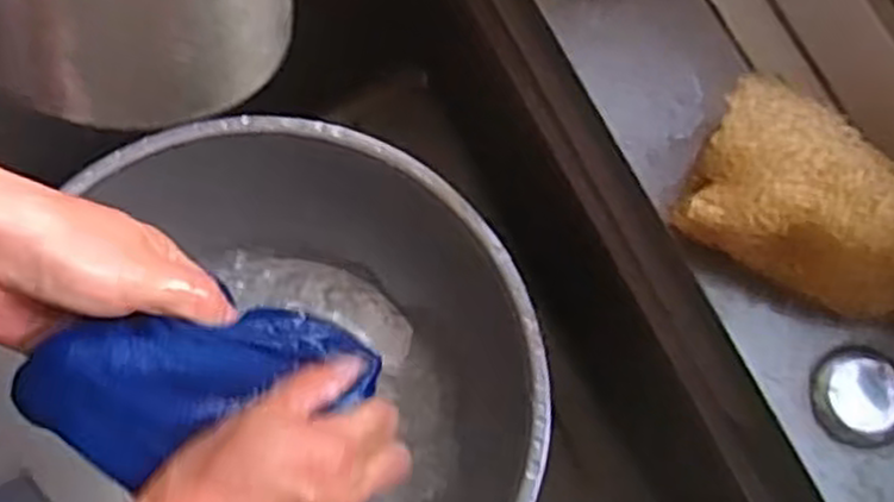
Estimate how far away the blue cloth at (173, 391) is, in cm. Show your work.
Edges: (11, 400), (381, 361)
Physical size: about 15.7 cm
Apparent size = sqrt((381 - 11)^2 + (400 - 361)^2) = 372 px
Focal length: about 890 px
Depth = focal length * physical size / apparent size = 890 * 15.7 / 372 = 37.6 cm
